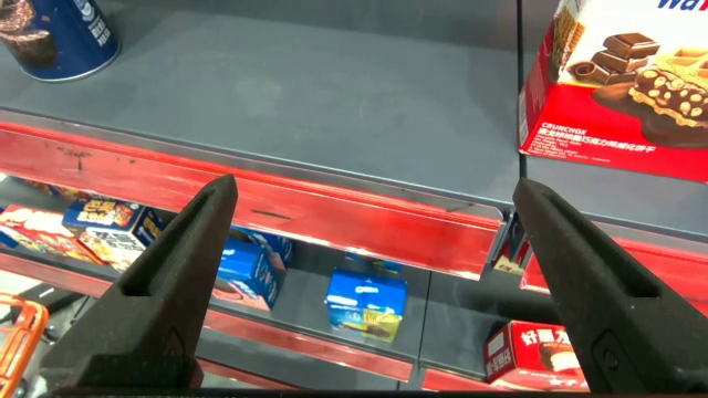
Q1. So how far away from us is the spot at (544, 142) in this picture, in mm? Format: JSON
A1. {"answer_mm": 200}

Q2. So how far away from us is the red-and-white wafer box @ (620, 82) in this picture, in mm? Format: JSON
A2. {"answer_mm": 164}

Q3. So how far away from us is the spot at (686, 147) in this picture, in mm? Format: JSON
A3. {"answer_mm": 182}

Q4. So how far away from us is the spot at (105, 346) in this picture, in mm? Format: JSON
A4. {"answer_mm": 63}

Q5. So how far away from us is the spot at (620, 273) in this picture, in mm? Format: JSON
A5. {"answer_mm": 84}

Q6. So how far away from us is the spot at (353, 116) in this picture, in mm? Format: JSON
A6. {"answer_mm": 232}

